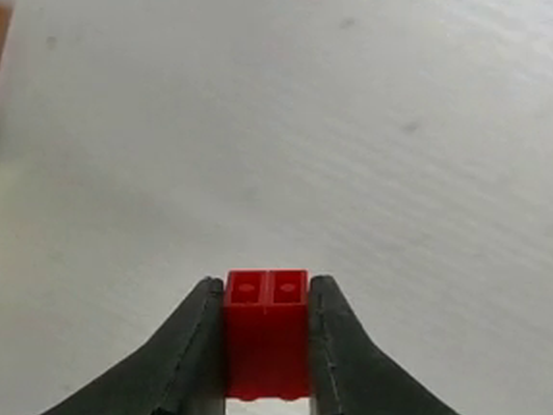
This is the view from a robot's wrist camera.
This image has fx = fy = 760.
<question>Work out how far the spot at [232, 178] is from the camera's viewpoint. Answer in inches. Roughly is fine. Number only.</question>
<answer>9</answer>
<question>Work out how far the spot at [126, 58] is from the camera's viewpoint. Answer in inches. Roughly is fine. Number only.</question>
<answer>9</answer>
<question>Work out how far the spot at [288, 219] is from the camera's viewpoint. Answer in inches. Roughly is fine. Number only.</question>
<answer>9</answer>
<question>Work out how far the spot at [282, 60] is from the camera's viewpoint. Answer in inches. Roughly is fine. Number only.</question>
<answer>9</answer>
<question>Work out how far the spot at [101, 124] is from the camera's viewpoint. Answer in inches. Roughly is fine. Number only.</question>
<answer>9</answer>
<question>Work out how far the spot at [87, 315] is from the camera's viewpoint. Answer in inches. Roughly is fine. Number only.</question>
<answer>9</answer>
